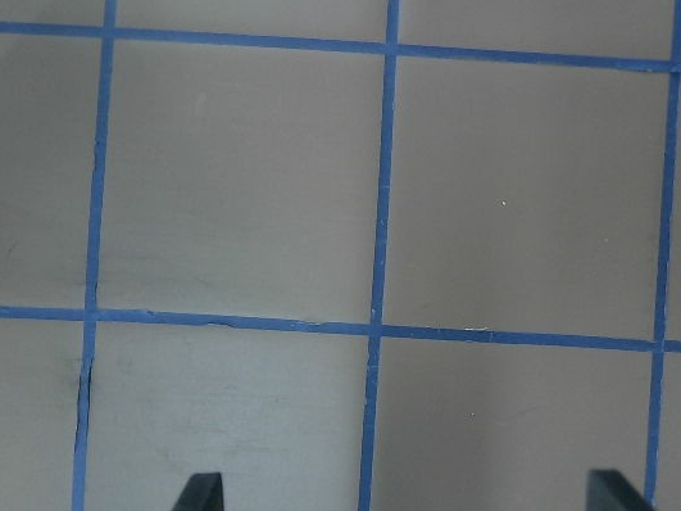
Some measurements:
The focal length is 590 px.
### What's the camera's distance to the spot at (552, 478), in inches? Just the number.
19.3

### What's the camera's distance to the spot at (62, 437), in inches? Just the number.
19.7

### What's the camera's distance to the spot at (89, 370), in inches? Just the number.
19.8

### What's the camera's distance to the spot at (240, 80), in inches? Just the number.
20.0

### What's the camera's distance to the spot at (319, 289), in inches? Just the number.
19.7

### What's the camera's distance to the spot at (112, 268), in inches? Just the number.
19.9

